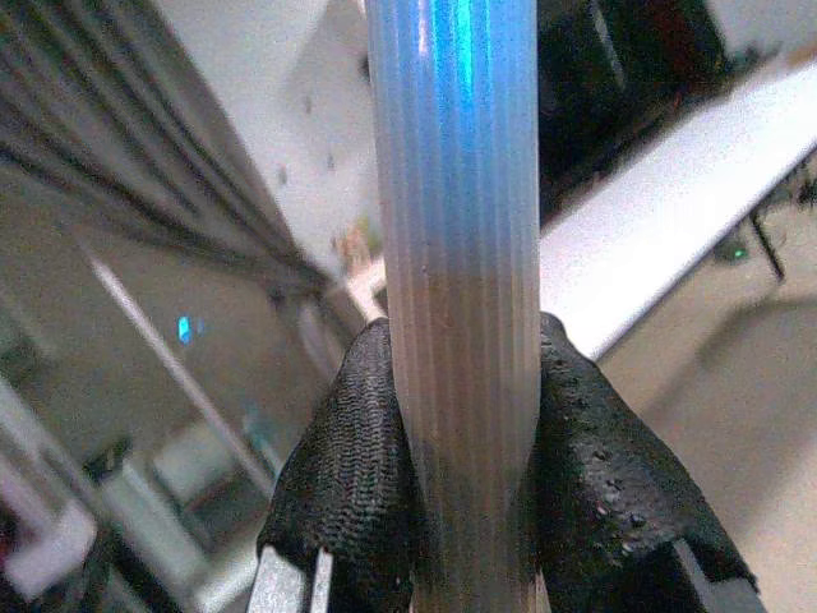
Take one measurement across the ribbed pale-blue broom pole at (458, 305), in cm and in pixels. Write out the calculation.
True size: about 1.9 cm
Endpoints: (390, 307), (538, 304)
Apparent size = sqrt((538 - 390)^2 + (307 - 304)^2) = 148 px
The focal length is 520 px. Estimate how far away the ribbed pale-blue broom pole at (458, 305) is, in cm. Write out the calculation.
Distance from the camera = focal length * true size / apparent size = 520 * 1.9 / 148 = 6.7 cm
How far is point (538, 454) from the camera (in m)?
0.069
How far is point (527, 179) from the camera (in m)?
0.064
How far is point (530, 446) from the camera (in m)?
0.068
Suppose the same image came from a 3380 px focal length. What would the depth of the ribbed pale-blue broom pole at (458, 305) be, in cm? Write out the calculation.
Distance from the camera = focal length * true size / apparent size = 3380 * 1.9 / 148 = 43.4 cm
